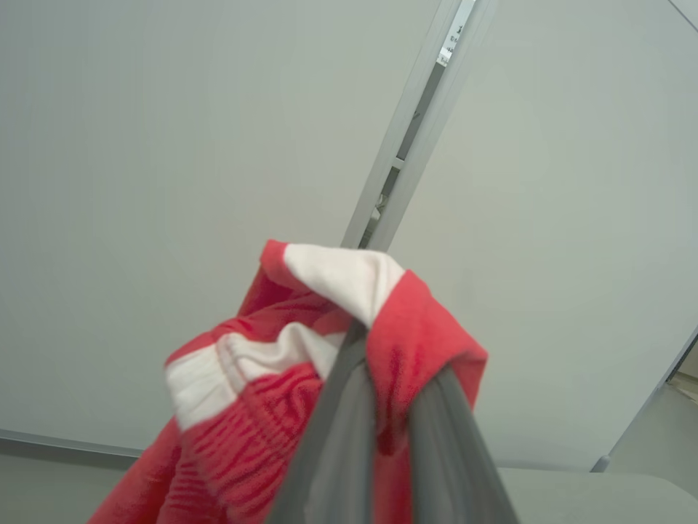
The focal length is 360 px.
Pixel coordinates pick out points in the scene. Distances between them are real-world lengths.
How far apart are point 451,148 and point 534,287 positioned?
0.36 meters

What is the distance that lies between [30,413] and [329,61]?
2.510 ft

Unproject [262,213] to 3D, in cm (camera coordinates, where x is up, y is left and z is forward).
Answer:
(7.8, 14.0, 59.3)

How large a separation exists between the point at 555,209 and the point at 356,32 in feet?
1.62

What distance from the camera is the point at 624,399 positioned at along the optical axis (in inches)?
36.99

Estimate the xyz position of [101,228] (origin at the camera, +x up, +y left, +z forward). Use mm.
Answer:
(50, 367, 554)

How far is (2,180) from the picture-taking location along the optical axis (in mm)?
507

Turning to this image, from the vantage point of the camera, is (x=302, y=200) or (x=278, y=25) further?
(x=302, y=200)

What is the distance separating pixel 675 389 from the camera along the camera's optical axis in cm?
316.6

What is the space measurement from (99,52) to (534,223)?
75.4 cm

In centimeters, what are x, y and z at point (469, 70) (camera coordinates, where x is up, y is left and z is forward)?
(31.5, -19.8, 56.9)

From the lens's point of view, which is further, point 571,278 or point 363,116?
point 571,278

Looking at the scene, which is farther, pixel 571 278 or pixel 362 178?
pixel 571 278

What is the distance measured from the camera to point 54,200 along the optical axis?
529mm

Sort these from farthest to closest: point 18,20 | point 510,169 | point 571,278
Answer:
point 571,278, point 510,169, point 18,20

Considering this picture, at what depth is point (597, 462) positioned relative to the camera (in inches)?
39.70

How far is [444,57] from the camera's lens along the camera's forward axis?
21.94 inches

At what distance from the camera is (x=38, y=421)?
640mm

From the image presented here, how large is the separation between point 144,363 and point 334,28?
62.4 centimetres

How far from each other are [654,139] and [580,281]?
330mm

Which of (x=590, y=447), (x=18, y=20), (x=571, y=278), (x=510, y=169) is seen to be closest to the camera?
(x=18, y=20)

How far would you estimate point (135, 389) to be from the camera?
0.65 metres

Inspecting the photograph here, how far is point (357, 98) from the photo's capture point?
1.825 feet
